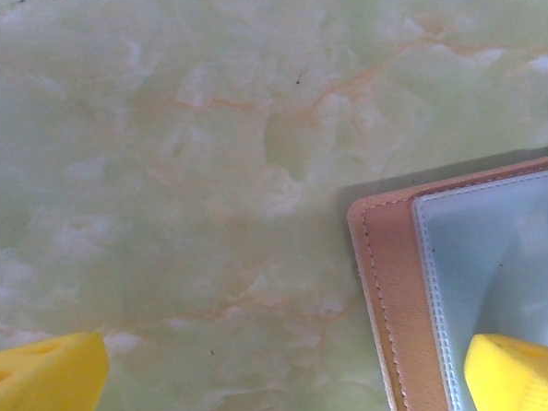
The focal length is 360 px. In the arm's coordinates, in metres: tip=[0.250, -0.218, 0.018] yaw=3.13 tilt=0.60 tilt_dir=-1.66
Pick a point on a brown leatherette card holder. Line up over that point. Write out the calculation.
Brown leatherette card holder: pixel (380, 218)
Going straight down, the gripper lands at: (284, 324)
Error right in the picture ~ 0.027 m
Error up in the picture ~ 0.029 m
Picture right, in the arm's axes = (cos(yaw), sin(yaw)) = (cos(3.13), sin(3.13)) = (-1.000, 0.012)
Picture up, in the arm's axes = (-sin(yaw), cos(yaw)) = (-0.012, -1.000)
Move = error right * picture right + error up * picture up = 0.027 * (-1.000, 0.012) + 0.029 * (-0.012, -1.000) = (-0.027, -0.029) m
Goal = tip + move = (0.250, -0.218) + (-0.027, -0.029) = (0.223, -0.247) m
Distance to move = sqrt((-0.027)**2 + (-0.029)**2) = 0.040 m
Already lined up (within 0.02 m)? 0.040 >= 0.02, so no
